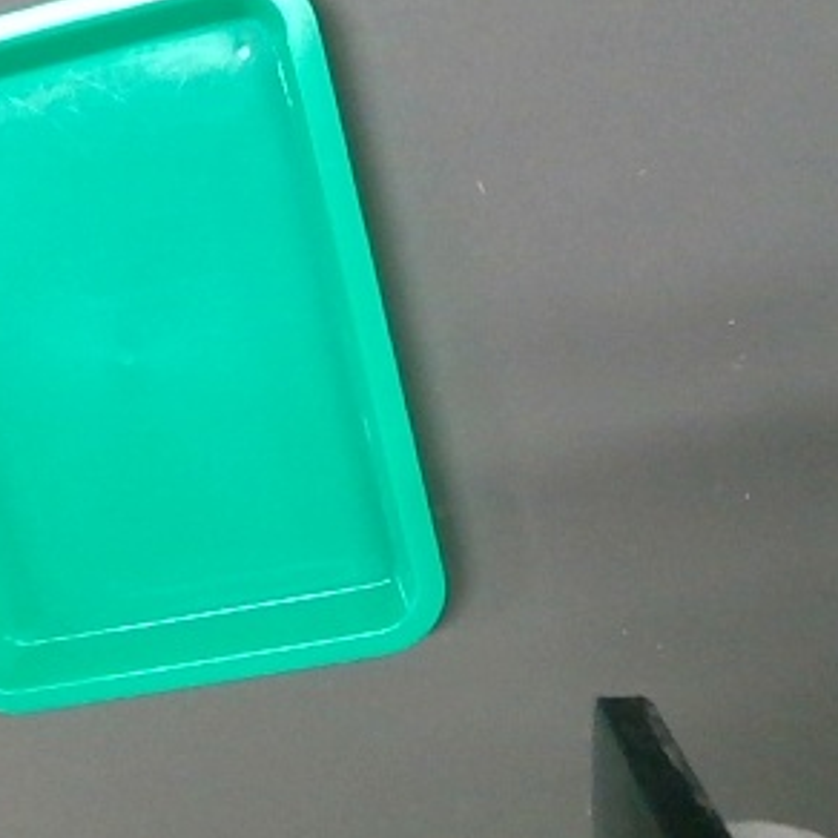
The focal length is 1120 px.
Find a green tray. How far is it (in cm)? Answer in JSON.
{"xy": [78, 233], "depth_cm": 53.4}
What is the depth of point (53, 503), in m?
0.572
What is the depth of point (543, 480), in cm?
54.5
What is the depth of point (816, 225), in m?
0.503
